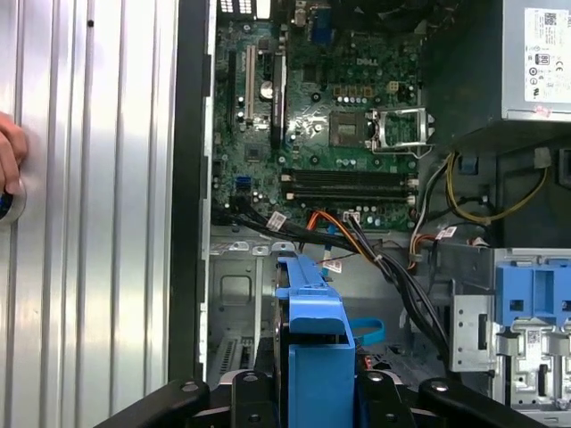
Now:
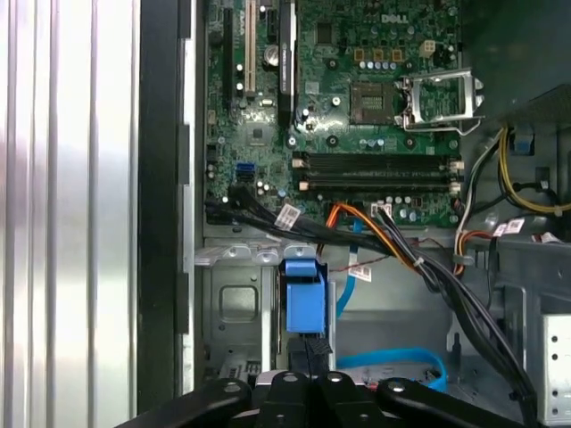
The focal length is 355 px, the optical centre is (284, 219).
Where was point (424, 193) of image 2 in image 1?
[387, 204]
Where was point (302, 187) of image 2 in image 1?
[288, 197]
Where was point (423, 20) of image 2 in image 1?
[390, 64]
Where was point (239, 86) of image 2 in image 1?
[240, 114]
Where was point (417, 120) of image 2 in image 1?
[383, 145]
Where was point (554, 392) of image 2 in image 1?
[459, 349]
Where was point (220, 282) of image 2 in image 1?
[221, 272]
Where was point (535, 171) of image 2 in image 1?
[478, 187]
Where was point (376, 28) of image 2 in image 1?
[351, 70]
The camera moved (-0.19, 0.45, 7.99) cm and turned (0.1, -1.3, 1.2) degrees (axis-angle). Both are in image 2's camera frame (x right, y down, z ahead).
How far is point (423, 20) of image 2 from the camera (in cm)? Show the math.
In image 1: (390, 64)
Lens distortion: small
With the camera's turn undone = (390, 64) rotated by (-0.1, 1.3, -1.2) degrees = (395, 61)
Parallax in y = 61 - 20 = 41 px
Pixels from centre = 61 - 219 = -158 px
Depth = (focal length * move down - pixels from centre * move ahead) / parallax = (355 * 0.45 - (-158) * 7.99) / 41 = (159.75 - (-1262.42)) / 41 = 1422.17 / 41 = 34.7 cm
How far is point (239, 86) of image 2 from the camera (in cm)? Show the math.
In image 1: (240, 114)
Lens distortion: small
With the camera's turn undone = (240, 114) rotated by (-0.1, 1.3, -1.2) degrees = (246, 116)
Parallax in y = 116 - 86 = 30 px
Pixels from centre = 116 - 219 = -103 px
Depth = (focal length * move down - pixels from centre * move ahead) / parallax = (355 * 0.45 - (-103) * 7.99) / 30 = (159.75 - (-822.97)) / 30 = 982.72 / 30 = 32.8 cm
